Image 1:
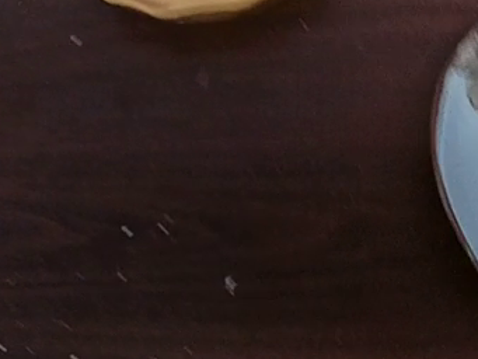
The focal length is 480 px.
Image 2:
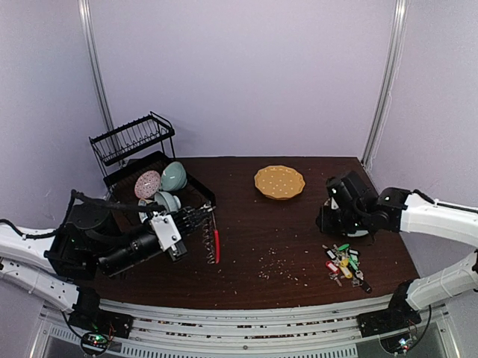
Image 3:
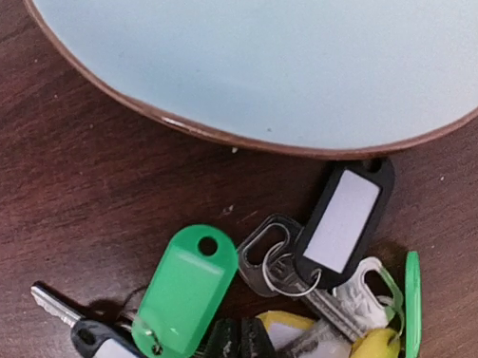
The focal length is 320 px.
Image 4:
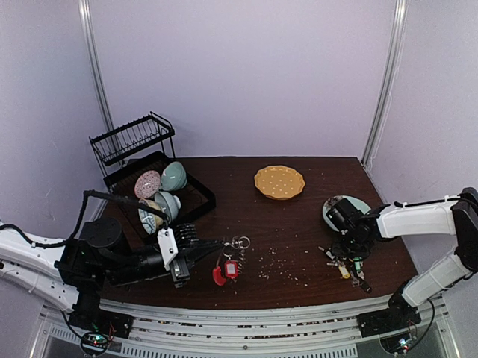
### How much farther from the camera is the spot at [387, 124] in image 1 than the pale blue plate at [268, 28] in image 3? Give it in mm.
164 mm.

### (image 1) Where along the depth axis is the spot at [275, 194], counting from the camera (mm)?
Roughly 250 mm.

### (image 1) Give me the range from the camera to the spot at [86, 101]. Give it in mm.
Roughly 298 mm.

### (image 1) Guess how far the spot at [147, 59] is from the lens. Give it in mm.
Roughly 299 mm.

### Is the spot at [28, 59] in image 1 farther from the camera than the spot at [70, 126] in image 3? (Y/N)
Y.

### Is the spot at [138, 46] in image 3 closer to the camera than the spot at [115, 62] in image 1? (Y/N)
Y.

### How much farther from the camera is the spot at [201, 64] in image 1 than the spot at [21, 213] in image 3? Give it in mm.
192 mm.

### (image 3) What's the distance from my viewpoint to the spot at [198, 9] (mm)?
Roughly 86 mm.

